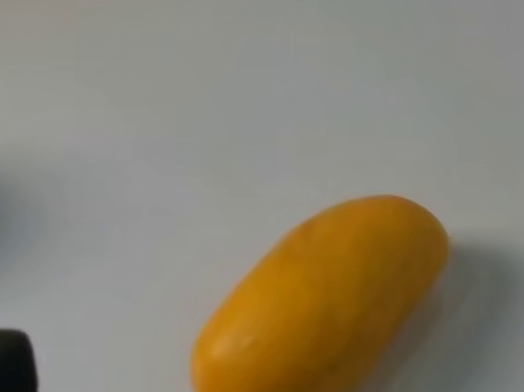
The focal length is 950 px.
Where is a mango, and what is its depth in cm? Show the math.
Location: (302, 331)
Edges: (259, 264), (376, 361)
Size in the image = √((376 - 259)² + (361 - 264)²) = 152 px
True size ≈ 5.7 cm
Distance = focal length × true size / size in the image = 950 × 5.7 / 152 = 35.6 cm
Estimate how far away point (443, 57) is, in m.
0.516
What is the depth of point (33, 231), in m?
0.436
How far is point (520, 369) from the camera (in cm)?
40.3
